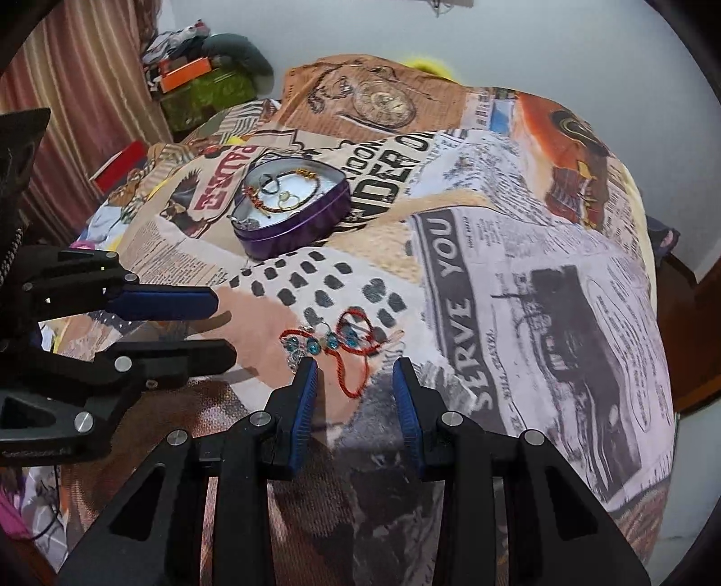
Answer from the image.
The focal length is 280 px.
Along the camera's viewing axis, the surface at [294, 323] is 14.2cm out.
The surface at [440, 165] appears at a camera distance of 26.2cm.
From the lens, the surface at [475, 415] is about 11.2cm away.
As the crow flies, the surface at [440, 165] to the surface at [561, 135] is 38.5cm.
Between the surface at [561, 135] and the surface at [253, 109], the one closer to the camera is the surface at [561, 135].
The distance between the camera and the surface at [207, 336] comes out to 13.6cm.
